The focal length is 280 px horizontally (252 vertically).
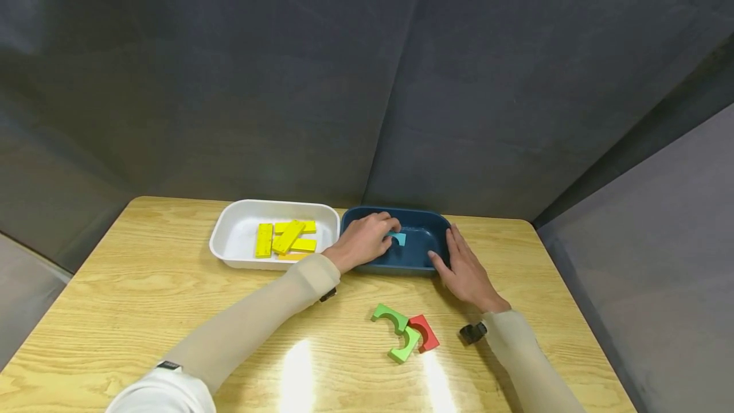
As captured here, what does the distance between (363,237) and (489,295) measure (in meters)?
0.240

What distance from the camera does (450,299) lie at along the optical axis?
56.1 cm

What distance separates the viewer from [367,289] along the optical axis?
0.559m

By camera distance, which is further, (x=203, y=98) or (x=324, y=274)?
(x=203, y=98)

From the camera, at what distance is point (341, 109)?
1.491ft

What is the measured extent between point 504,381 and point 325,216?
48.3cm

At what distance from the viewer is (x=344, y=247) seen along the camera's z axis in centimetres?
47.2

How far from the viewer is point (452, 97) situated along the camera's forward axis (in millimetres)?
457

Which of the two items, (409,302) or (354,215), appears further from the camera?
(354,215)

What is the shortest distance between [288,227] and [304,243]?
0.052 m

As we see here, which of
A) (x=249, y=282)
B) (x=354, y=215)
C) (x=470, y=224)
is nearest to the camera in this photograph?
(x=249, y=282)

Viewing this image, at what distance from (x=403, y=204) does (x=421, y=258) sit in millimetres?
150

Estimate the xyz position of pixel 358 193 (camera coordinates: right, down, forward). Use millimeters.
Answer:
(3, -30, 633)

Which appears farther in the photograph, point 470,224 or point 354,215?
point 470,224

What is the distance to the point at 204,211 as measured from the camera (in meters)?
0.665

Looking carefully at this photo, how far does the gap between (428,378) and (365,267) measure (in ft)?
0.767

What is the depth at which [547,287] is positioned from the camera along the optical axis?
608 mm

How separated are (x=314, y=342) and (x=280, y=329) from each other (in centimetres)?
6.7

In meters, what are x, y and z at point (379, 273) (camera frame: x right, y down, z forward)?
(0.045, 0.156, 0.582)

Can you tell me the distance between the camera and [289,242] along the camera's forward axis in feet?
1.923

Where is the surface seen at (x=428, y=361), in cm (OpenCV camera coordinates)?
(12.2, 29.5, 47.9)

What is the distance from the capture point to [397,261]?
60.9cm

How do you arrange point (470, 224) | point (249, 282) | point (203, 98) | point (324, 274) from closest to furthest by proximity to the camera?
point (324, 274), point (203, 98), point (249, 282), point (470, 224)
